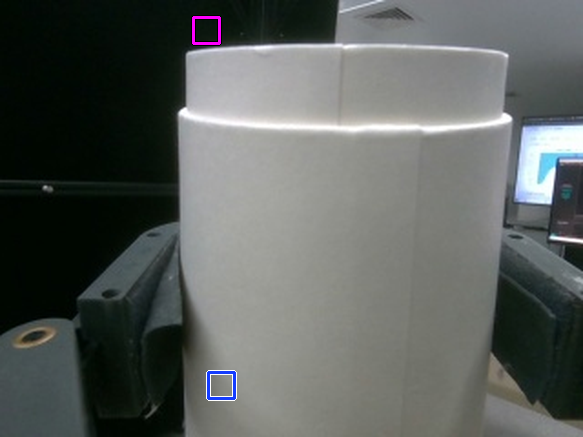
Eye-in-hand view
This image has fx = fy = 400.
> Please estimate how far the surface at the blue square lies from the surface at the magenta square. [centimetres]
The distance is about 138.8 centimeters.
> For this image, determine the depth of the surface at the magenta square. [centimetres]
127.5 centimeters, roughly.
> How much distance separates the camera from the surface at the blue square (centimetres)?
The camera is 7.1 centimeters from the surface at the blue square.
